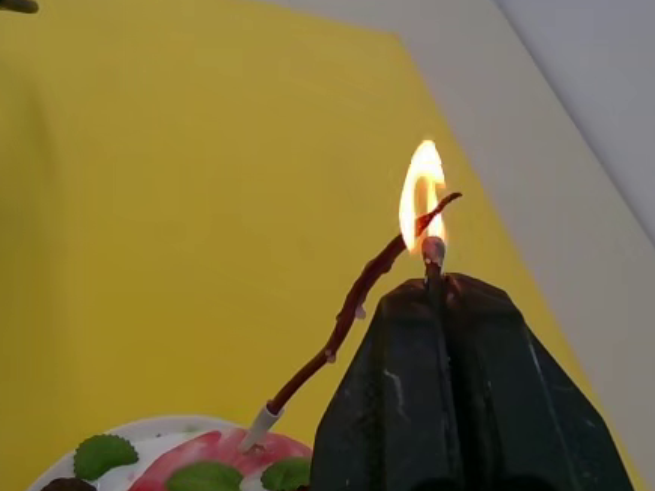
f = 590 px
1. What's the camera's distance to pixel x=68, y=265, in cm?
Approximately 25.3cm
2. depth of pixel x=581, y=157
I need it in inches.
Approximately 23.7in
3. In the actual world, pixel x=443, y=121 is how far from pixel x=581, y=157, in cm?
Approximately 21.0cm
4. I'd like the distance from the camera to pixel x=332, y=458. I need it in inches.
Approximately 2.5in
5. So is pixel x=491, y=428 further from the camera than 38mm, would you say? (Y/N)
Y
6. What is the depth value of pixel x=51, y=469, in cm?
Approximately 18.9cm
